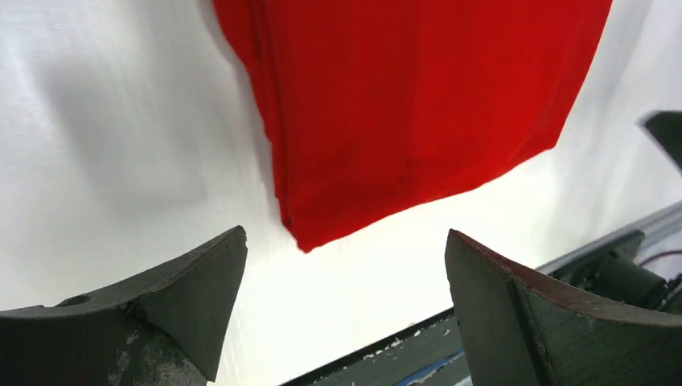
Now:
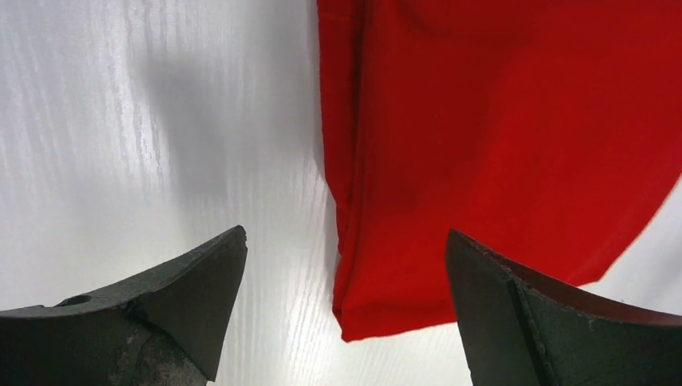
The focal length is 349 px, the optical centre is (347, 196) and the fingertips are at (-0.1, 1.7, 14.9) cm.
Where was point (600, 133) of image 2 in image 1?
out of view
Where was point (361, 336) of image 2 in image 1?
[319, 243]
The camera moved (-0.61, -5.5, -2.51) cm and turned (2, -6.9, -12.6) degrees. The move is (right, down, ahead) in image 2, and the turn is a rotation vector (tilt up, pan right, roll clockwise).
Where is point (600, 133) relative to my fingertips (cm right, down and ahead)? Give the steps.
In image 1: out of view, so can't triangulate
Depth ≈ 19.2 cm
Right of the camera ≈ 14.1 cm
Down from the camera ≈ -3.5 cm
From the fingertips = (right, down, depth) − fingertips = (14.1, -3.5, 19.2) − (-0.1, 1.7, 14.9) = (14.2, -5.2, 4.3) cm
Between the fingers? no
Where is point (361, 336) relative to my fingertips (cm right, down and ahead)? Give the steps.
In image 1: (319, 243)
Lens distortion: small
Corrected for the turn = (319, 243) rotated by (-2, 6.9, 12.6) degrees = (350, 253)
Parallax in y = 253 − 336 = -83 px
Pixels from centre = 253 − 196 = 57 px
Depth = (focal length × move down − pixels from centre × move ahead) ÷ parallax = (349 × (-5.5) − 57 × (-2.51)) ÷ (-83) = (-1919.5 − (-143.07)) ÷ (-83) = -1776.43 ÷ (-83) = 21.4 cm
Right of the camera = (x − centre x) × depth ÷ focal length = (361 − 347) × 21.4 ÷ 349 = 0.9 cm
Down from the camera = (y − centre y) × depth ÷ focal length = (336 − 196) × 21.4 ÷ 349 = 8.6 cm
From the fingertips = (right, down, depth) − fingertips = (0.9, 8.6, 21.4) − (-0.1, 1.7, 14.9) = (1.0, 6.9, 6.5) cm
Between the fingers? no
